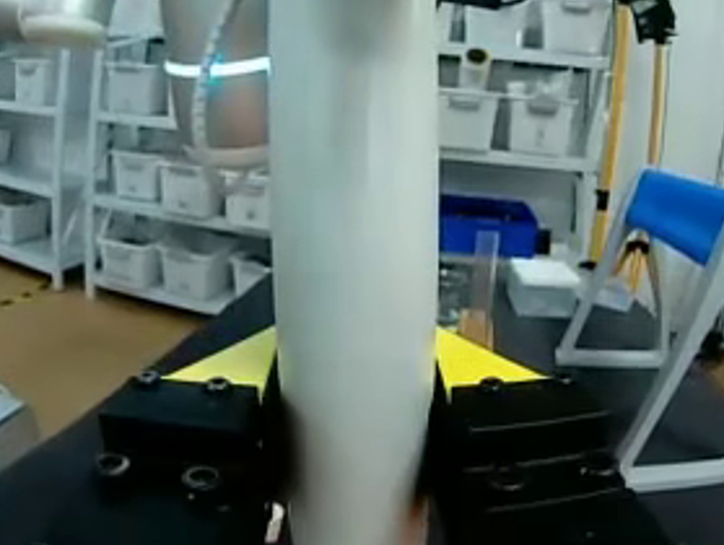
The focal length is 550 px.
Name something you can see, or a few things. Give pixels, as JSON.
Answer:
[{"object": "upright pipette", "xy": [362, 177]}]

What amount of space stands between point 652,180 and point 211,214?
2034 mm

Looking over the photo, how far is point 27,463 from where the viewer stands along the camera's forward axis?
0.379 m

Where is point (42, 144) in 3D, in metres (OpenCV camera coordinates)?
(-2.041, -0.708, 3.005)

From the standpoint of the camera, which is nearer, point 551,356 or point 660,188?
point 660,188

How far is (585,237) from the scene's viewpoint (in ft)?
8.200

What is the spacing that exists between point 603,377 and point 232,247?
2.248 metres

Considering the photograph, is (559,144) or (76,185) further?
(76,185)

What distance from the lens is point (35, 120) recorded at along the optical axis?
9.780ft

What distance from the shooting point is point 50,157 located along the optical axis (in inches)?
118.39

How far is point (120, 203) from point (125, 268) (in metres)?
0.318

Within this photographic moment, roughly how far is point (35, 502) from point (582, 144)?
2.555m

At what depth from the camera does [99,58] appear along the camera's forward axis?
2305 millimetres

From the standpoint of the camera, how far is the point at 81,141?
272.0 cm

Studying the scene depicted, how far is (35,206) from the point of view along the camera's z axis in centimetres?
290.3

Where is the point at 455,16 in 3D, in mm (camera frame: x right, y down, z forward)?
(406, -1073, 2123)

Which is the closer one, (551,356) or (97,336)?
(551,356)

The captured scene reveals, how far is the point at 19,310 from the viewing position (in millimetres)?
2306
